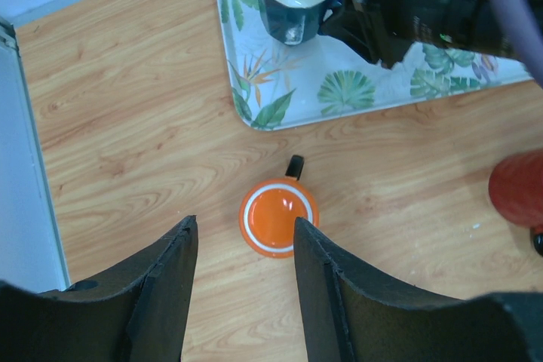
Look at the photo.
Input: From the camera's viewpoint, would 'go left of the handle at (x=296, y=165)' be a good hint for finding the mug at (x=525, y=191)?
Output: no
Input: Which direction would be a mistaken instruction for sliding from the mug at (x=525, y=191) over to the handle at (x=296, y=165) in this image, left or right?
Output: right
